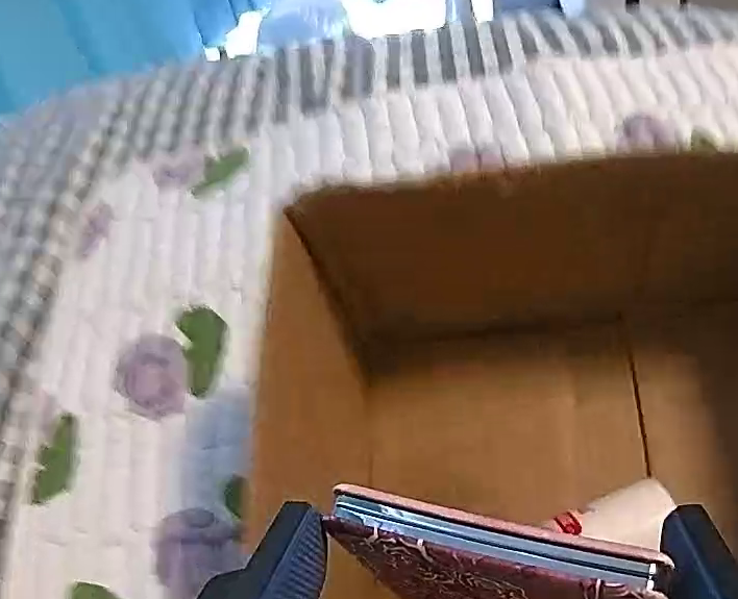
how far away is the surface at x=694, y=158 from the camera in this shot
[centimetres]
18.4
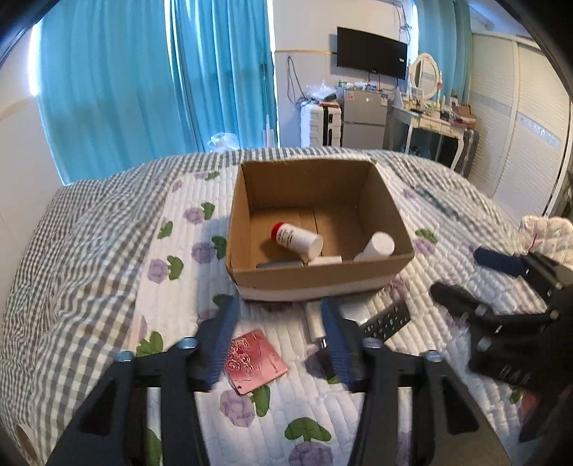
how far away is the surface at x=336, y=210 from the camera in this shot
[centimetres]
40.3
